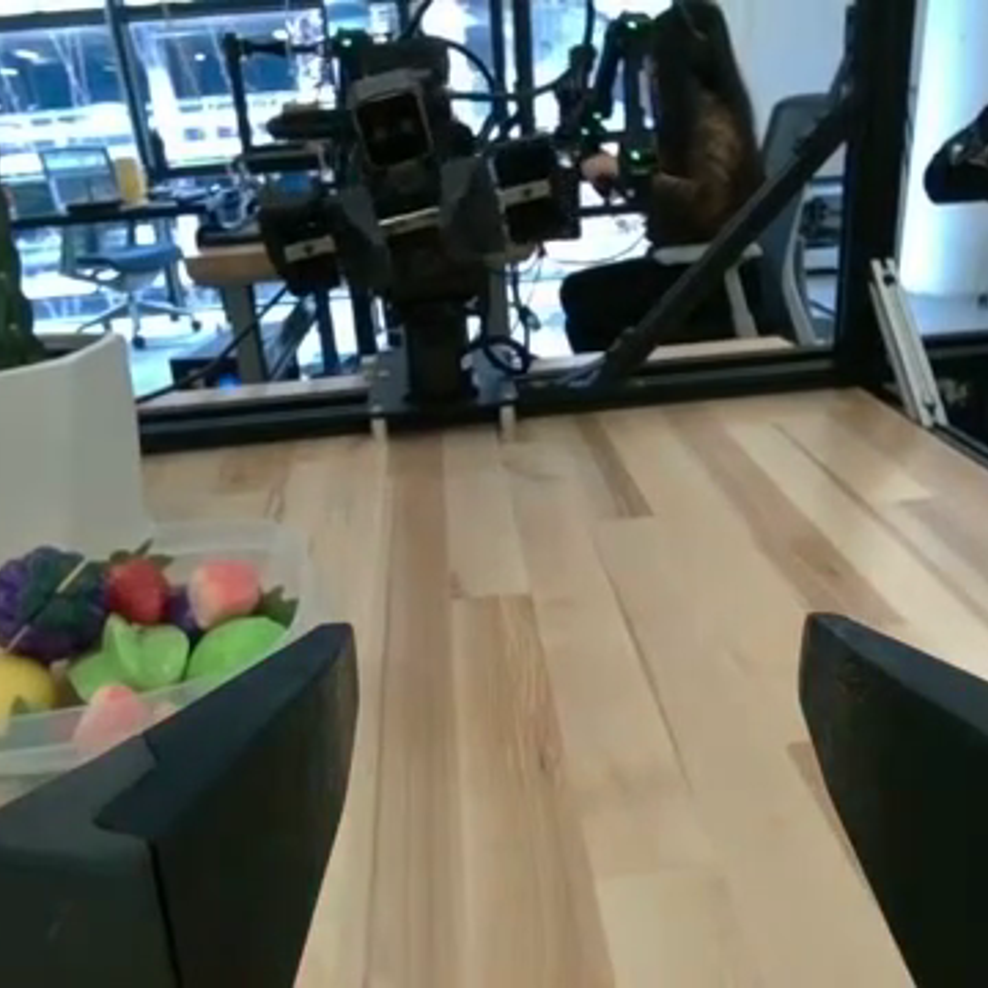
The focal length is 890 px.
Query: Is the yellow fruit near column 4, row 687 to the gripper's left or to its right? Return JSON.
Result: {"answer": "left"}
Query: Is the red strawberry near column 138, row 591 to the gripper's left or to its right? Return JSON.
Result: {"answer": "left"}
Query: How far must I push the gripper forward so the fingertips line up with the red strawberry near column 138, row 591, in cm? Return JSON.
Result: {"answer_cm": 27.6}
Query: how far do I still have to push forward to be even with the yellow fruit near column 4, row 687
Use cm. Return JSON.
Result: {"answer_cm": 21.9}
